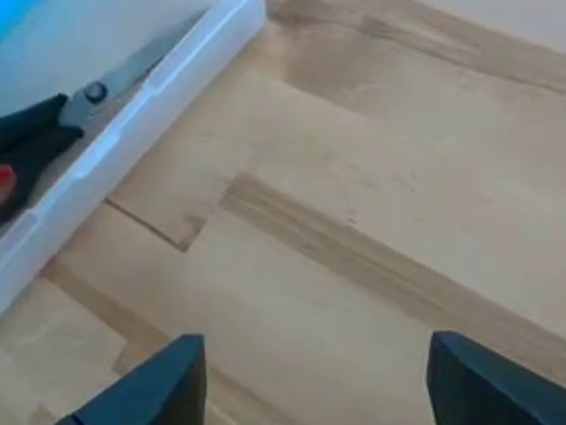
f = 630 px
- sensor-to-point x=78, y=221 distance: 0.28 m.
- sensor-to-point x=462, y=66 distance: 0.26 m.
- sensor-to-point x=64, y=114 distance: 0.30 m.
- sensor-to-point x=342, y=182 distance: 0.26 m.
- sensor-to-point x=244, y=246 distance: 0.26 m.
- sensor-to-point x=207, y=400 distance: 0.24 m.
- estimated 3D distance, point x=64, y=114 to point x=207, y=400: 0.15 m.
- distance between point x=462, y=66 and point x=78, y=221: 0.18 m.
